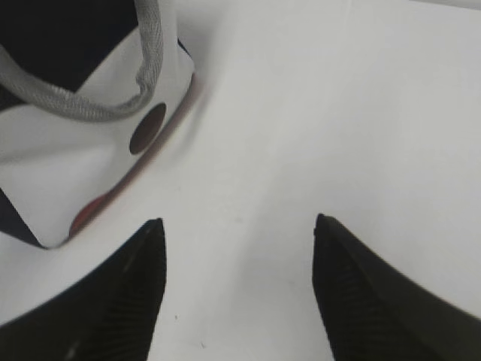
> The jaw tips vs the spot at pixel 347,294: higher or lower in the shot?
Higher.
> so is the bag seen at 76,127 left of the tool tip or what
Yes.
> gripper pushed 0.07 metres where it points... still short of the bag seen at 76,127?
Yes.
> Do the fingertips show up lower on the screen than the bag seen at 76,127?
Yes.
